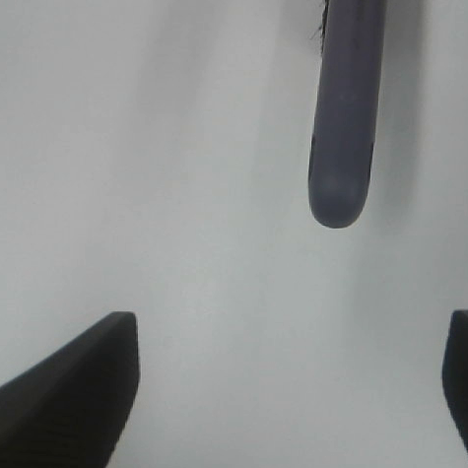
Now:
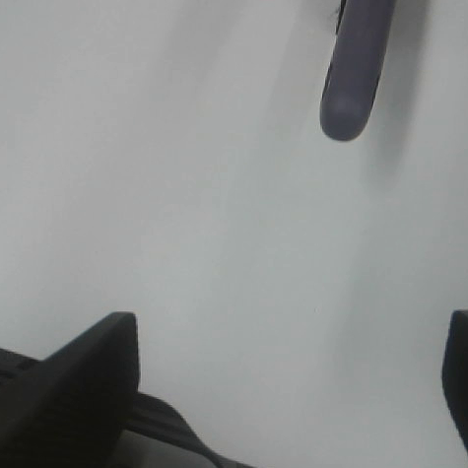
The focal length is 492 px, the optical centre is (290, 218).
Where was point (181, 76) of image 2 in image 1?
[157, 130]
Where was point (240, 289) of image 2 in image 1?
[254, 362]
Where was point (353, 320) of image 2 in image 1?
[383, 383]
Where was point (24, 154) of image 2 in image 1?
[2, 242]
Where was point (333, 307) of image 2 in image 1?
[359, 371]
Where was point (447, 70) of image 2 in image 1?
[456, 78]
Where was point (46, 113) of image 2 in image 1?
[19, 193]
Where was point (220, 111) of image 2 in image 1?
[204, 164]
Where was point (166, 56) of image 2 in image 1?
[136, 110]
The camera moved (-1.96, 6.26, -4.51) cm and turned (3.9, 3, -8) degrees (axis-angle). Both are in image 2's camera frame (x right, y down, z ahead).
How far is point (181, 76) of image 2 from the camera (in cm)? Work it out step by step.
In image 1: (157, 130)
Lens distortion: small
With the camera's turn undone = (157, 130) rotated by (-3.9, -3, 8) degrees = (142, 144)
Shift in y = 144 − 76 = 68 px
Pixels from centre = 144 − 218 = -74 px
Depth = (focal length × move down − pixels from centre × move ahead) / shift = (492 × 6.26 − (-74) × (-4.51)) / 68 = (3079.92 − 333.74) / 68 = 2746.18 / 68 = 40.4 cm
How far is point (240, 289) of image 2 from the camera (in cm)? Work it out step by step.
In image 1: (254, 362)
Lens distortion: small
With the camera's turn undone = (254, 362) rotated by (-3.9, -3, 8) degrees = (204, 392)
Shift in y = 392 − 289 = 103 px
Pixels from centre = 392 − 218 = 174 px
Depth = (focal length × move down − pixels from centre × move ahead) / shift = (492 × 6.26 − 174 × (-4.51)) / 103 = (3079.92 − (-784.74)) / 103 = 3864.66 / 103 = 37.5 cm
